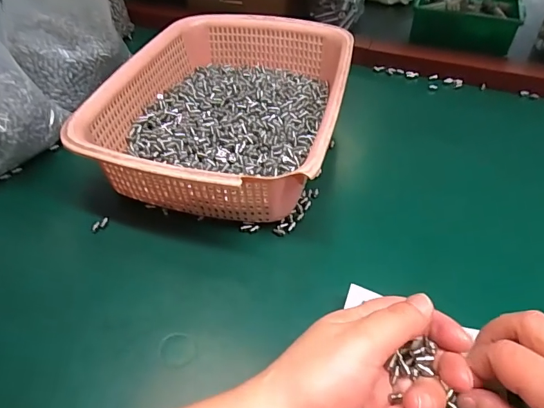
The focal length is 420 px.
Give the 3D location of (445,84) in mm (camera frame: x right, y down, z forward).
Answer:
(224, -154, 549)

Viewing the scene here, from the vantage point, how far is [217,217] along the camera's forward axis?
36.1cm

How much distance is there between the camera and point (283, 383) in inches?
7.65

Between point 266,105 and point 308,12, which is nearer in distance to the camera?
point 266,105

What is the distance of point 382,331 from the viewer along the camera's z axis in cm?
20.6

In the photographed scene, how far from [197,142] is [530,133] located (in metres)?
0.39

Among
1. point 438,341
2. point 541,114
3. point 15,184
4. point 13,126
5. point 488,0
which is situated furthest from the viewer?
point 488,0

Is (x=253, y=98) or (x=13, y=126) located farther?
(x=253, y=98)

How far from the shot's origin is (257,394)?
19.2 centimetres

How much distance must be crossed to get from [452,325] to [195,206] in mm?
213

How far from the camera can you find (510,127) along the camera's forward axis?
515 mm

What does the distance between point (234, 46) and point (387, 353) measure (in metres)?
0.44

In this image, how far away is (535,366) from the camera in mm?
223

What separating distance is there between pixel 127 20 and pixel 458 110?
18.64 inches

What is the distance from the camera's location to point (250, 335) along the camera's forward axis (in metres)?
0.32

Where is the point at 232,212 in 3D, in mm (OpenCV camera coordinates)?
(-33, 7, 350)

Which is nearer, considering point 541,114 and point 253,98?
point 253,98

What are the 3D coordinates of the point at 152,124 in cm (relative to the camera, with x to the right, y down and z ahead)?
(-12.1, -8.1, 43.3)

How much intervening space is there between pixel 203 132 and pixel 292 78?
0.15 meters

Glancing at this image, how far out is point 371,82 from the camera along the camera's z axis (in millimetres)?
561

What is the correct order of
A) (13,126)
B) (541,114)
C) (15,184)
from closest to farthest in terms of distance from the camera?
1. (13,126)
2. (15,184)
3. (541,114)

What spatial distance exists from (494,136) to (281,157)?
0.951ft

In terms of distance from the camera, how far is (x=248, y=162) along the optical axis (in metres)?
0.39
